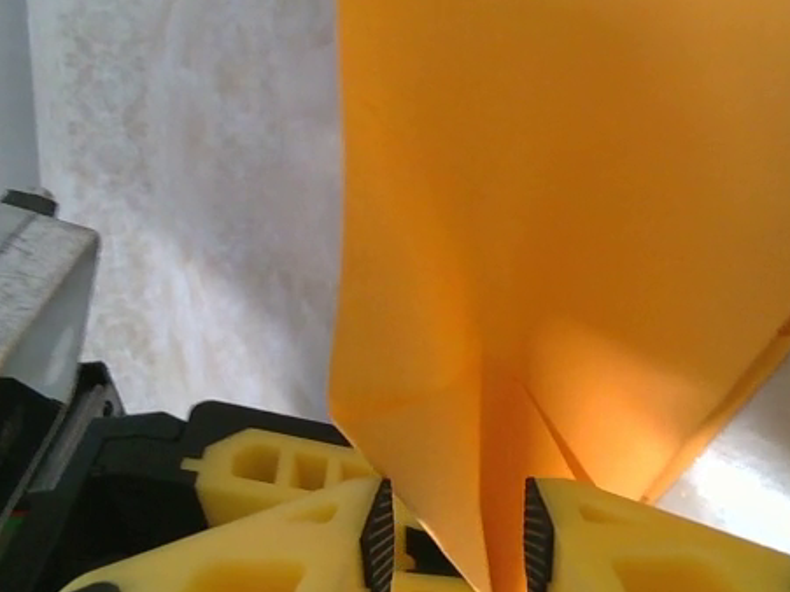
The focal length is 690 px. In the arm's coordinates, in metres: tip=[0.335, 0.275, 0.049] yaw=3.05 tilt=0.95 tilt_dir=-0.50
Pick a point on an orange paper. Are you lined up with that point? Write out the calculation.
Orange paper: pixel (652, 55)
Spot straight below the gripper: (622, 447)
Gap right in the image ≈ 0.003 m
Gap up in the image ≈ 0.064 m
Image right, in the arm's axes = (cos(yaw), sin(yaw)) = (cos(3.05), sin(3.05)) = (-0.996, 0.091)
Image up, in the arm's axes = (-sin(yaw), cos(yaw)) = (-0.091, -0.996)
Move = gap right × image right + gap up × image up = 0.003 × (-0.996, 0.091) + 0.064 × (-0.091, -0.996) = (-0.009, -0.063) m
Target = tip + move = (0.335, 0.275) + (-0.009, -0.063) = (0.326, 0.212) m
Distance to move = √((-0.009)² + (-0.063)²) = 0.064 m
Lined up (within 0.02 m)? 0.064 ≥ 0.02, so no
